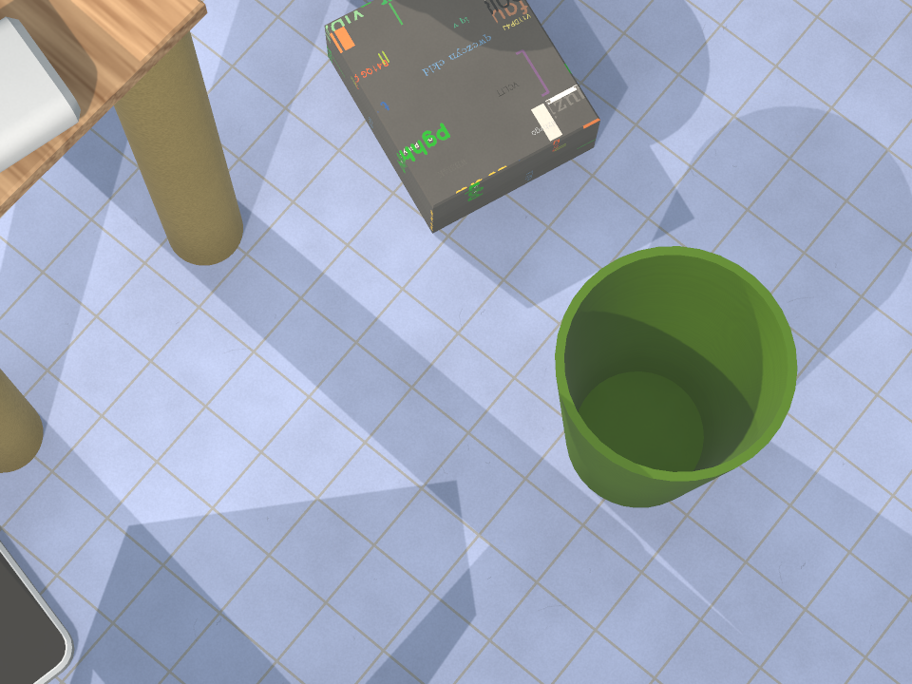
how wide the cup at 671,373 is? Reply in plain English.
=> About 3.1 inches, judging by the image.
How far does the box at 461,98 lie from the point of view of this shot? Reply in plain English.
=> 28.8 inches.
